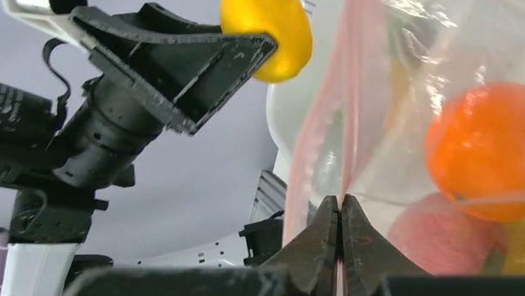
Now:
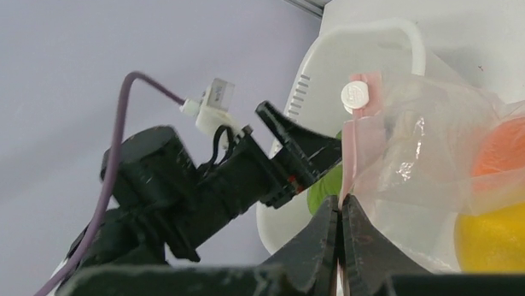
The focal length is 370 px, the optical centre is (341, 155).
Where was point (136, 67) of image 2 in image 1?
out of view
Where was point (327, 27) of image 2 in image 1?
out of view
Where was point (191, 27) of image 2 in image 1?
out of view
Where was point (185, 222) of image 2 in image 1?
moved
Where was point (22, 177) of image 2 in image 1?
[14, 39]
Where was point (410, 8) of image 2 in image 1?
out of view
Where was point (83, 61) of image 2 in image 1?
out of view
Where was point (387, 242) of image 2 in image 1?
on the gripper
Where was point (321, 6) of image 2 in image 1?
out of view
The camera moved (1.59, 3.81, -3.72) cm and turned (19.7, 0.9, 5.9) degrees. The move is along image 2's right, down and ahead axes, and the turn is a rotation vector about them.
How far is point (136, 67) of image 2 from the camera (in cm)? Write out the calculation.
In image 1: out of view, so can't triangulate
Depth by eye ≈ 71.2 cm
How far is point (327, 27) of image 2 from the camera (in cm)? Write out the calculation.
In image 1: out of view, so can't triangulate
Depth by eye ≈ 86.3 cm
